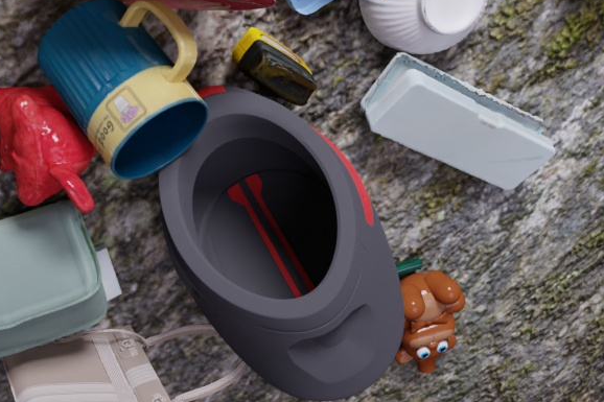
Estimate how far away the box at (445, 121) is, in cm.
88.5
